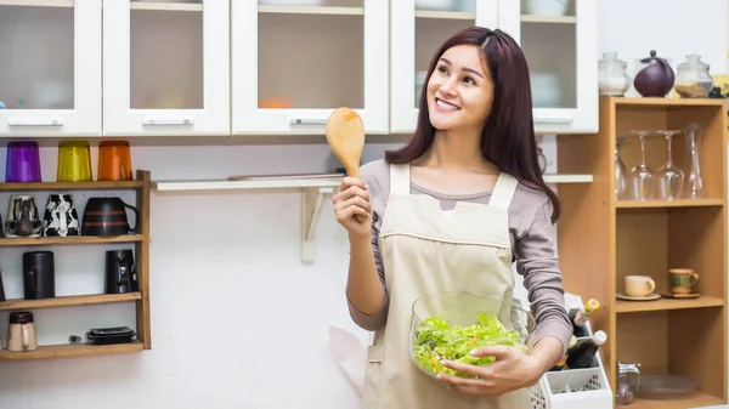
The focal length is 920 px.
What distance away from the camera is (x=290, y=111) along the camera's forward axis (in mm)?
2164

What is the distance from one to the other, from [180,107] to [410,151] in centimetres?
69

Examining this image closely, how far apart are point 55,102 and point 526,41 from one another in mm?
1170

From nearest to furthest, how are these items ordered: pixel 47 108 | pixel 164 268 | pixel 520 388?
pixel 520 388 → pixel 47 108 → pixel 164 268

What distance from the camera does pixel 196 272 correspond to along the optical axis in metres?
2.45

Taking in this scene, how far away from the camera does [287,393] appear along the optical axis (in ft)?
8.36

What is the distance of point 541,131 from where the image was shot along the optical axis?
94.0 inches

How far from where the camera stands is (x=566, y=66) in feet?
7.88

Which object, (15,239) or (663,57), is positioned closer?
(15,239)

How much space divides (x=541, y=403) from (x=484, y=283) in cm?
86

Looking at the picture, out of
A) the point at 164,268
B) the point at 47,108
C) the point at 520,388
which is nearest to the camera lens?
the point at 520,388

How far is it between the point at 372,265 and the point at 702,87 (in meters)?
1.48

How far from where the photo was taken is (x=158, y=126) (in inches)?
82.1

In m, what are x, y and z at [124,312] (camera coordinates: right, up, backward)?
(-0.62, -0.28, -2.39)

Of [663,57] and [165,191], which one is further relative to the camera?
[663,57]

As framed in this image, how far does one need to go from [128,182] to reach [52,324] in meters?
0.42

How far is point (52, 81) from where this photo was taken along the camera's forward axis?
204 centimetres

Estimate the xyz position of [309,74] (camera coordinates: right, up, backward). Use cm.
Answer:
(-13, 31, -222)

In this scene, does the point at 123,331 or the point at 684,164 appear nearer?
the point at 123,331

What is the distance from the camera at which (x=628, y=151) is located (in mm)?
2729

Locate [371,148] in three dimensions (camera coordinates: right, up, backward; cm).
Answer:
(2, 16, -256)

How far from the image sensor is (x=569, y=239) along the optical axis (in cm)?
273

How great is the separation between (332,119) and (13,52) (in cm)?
93
